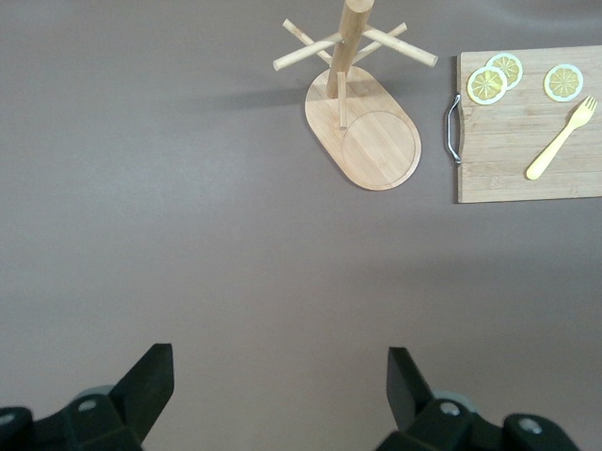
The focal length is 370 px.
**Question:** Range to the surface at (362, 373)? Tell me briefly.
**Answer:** Roughly 0.634 m.

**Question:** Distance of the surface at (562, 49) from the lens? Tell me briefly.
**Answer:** Around 0.574 m.

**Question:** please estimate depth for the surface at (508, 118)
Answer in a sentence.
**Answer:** It's 0.583 m away.

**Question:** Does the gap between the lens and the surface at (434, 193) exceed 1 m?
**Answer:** No

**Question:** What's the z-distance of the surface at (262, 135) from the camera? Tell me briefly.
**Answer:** 0.600 m from the camera.

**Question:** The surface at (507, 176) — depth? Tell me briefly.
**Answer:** Approximately 0.591 m.

